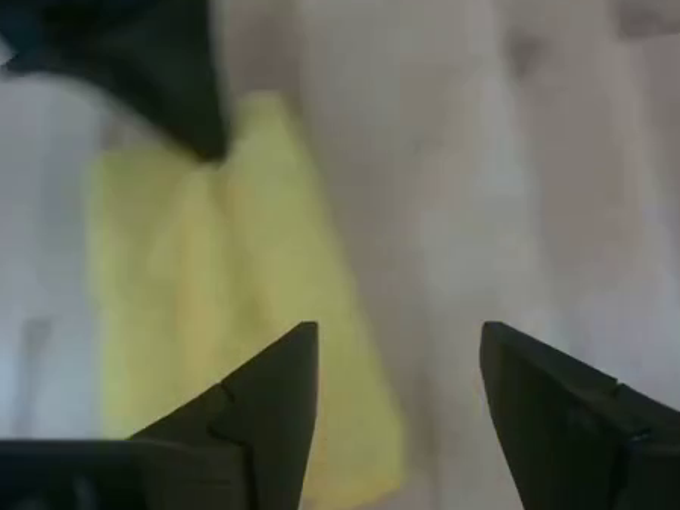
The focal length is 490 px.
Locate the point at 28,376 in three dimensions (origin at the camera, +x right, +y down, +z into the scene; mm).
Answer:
(-136, 53, 216)

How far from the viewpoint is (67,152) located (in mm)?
245

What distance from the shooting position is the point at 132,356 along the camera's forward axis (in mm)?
206

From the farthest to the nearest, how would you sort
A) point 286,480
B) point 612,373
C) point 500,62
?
point 500,62 > point 612,373 > point 286,480

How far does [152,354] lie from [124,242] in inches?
2.10

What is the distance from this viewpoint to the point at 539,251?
0.180 metres

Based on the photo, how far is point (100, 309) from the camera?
217 millimetres

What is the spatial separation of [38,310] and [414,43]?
0.207 metres

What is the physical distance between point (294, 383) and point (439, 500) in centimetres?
11.5

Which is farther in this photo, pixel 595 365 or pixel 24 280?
pixel 24 280

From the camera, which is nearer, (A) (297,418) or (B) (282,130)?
(A) (297,418)

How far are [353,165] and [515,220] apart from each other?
6.9cm

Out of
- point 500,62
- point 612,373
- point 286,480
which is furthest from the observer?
point 500,62

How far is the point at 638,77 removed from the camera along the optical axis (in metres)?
0.189

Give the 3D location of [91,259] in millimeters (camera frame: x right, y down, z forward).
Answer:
(-112, 2, 225)

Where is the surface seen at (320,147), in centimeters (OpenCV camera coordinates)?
(-0.8, -4.6, 21.3)

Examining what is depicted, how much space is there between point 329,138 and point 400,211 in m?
0.047

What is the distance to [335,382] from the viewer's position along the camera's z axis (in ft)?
0.600

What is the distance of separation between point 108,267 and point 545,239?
18.4 centimetres

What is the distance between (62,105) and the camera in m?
0.255

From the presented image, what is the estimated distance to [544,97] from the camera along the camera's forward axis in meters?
0.196

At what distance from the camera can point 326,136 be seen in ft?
0.702
